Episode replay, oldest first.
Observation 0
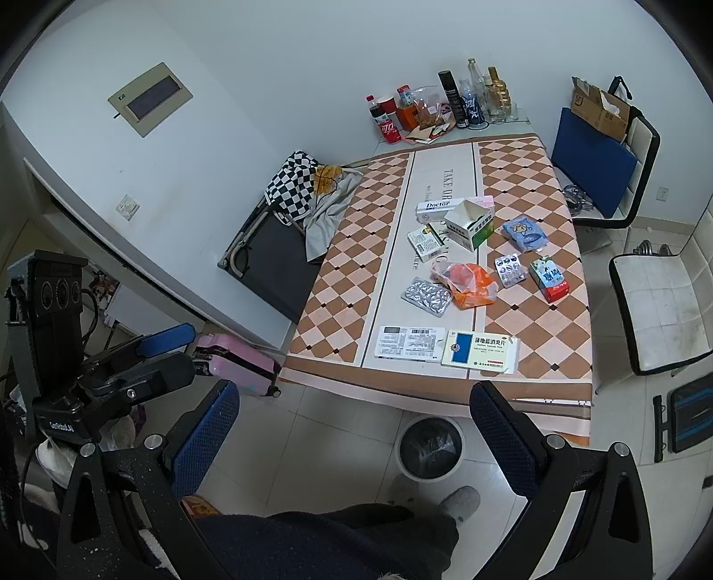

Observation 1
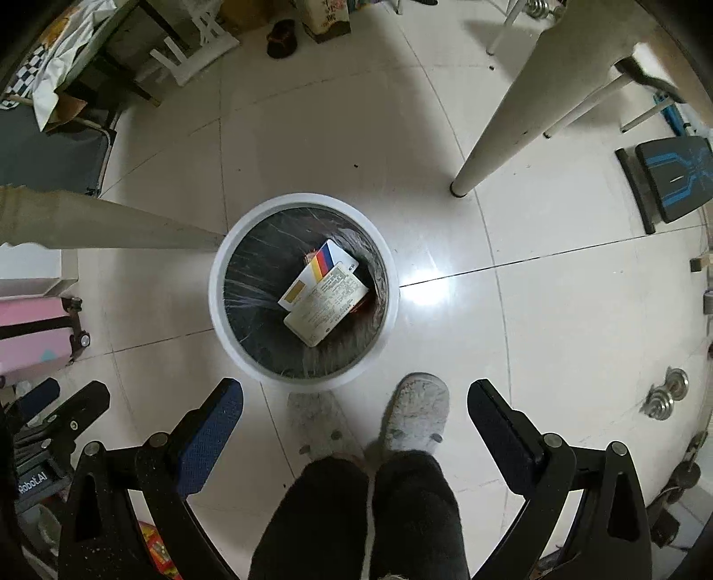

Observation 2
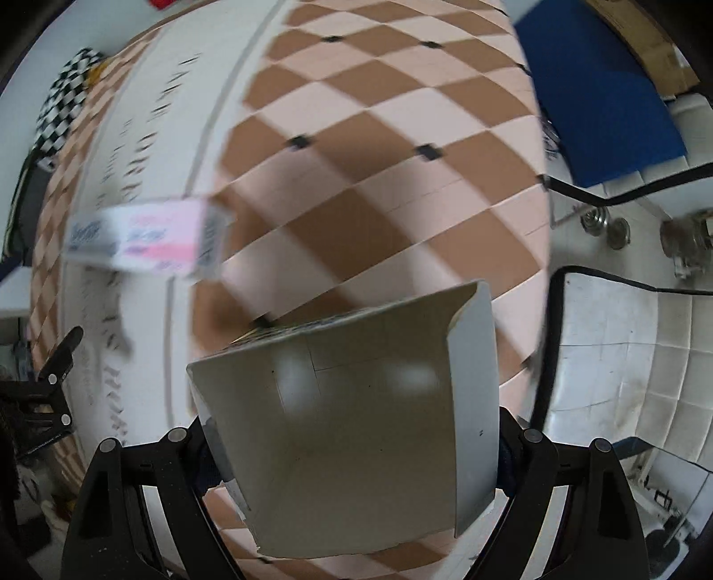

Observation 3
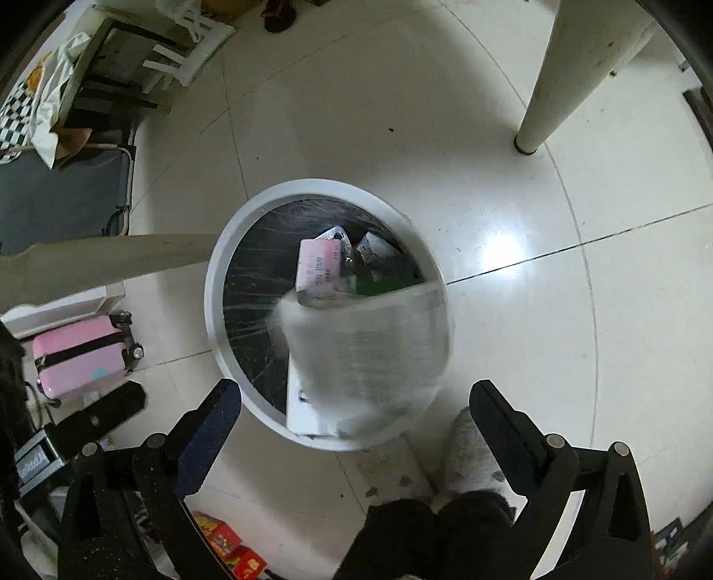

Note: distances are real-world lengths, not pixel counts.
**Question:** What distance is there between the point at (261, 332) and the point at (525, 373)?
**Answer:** 43.5 centimeters

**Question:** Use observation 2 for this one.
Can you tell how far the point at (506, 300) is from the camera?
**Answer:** 15.8 centimeters

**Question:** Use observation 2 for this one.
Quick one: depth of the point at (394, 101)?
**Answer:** 16.0 centimeters

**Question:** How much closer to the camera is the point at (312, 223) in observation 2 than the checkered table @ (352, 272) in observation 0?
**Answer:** 60.1 centimeters

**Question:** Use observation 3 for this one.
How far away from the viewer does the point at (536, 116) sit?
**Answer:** 22.6 centimeters

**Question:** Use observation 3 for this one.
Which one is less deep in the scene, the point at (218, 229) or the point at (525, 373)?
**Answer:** The point at (525, 373)

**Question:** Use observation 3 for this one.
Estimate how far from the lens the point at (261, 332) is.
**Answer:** 33.2 centimeters

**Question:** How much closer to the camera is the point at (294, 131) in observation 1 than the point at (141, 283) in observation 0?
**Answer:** 128.0 centimeters

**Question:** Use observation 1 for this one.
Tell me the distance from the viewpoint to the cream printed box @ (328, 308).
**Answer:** 46.2 centimeters

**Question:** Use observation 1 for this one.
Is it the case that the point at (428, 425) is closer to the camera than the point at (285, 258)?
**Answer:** No

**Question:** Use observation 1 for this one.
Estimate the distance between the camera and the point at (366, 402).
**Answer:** 60.9 centimeters

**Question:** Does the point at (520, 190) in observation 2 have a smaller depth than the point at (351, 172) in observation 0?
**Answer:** Yes

